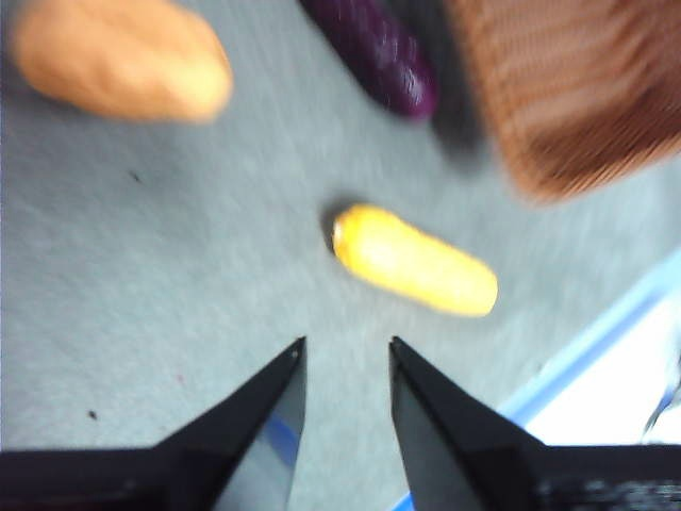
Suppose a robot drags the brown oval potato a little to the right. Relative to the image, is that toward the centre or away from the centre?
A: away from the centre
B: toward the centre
B
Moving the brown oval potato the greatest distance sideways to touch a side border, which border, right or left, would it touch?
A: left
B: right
B
